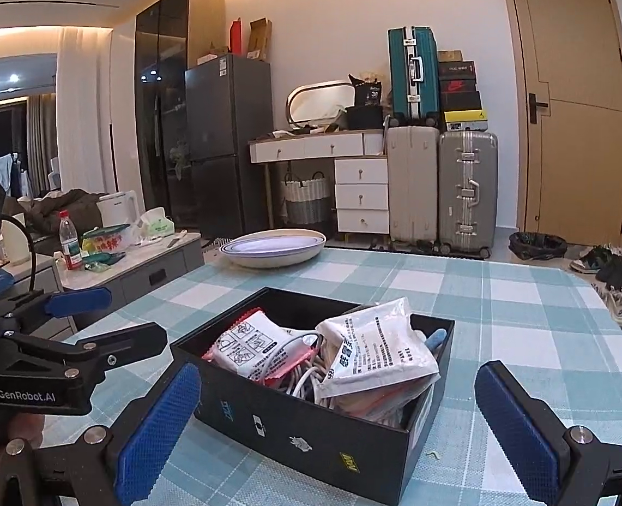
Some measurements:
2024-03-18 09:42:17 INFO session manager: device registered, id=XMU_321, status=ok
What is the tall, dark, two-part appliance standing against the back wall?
It is a refrigerator.
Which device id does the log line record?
XMU_321
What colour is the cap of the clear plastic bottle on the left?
The bottle's cap is red.
In this picture, how far from the camera is point [224, 200] in m?
2.51
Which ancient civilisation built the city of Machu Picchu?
The Inca
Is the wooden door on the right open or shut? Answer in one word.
Shut
Estimate the distance between the camera and point [340, 199]. Measure in m.
2.15
